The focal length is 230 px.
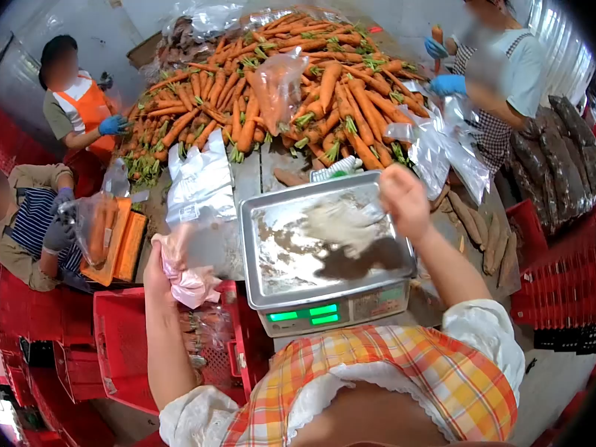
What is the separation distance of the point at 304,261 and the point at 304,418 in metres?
0.307

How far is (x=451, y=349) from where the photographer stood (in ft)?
0.609

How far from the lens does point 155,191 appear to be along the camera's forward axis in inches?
27.18

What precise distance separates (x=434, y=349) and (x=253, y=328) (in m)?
0.669

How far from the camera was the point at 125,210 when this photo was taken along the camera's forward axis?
1.848 ft

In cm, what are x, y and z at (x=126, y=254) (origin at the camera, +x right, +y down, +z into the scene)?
(-52.5, 9.7, 55.5)

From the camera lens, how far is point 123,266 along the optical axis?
53.9 centimetres

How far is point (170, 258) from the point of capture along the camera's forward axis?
1.006ft

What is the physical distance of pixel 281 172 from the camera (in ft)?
2.125

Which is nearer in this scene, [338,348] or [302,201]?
[338,348]

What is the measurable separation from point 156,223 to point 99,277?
0.282m

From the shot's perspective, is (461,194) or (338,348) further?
(461,194)

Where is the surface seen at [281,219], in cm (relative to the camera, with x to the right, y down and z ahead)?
(-3.5, -0.8, 48.6)

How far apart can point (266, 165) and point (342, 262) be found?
0.392m

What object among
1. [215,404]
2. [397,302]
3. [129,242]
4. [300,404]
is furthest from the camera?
[129,242]

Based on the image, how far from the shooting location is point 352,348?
0.256m

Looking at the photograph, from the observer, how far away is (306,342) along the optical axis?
356mm

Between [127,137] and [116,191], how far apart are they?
0.771 ft

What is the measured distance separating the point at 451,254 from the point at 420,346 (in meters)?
0.139

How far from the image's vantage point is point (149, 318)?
27.8 cm

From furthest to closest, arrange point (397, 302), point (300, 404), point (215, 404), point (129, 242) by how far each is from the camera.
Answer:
1. point (129, 242)
2. point (397, 302)
3. point (215, 404)
4. point (300, 404)

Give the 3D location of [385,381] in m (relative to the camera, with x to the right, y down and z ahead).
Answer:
(0.096, 0.168, 0.188)

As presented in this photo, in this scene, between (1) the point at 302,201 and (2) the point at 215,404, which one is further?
(1) the point at 302,201
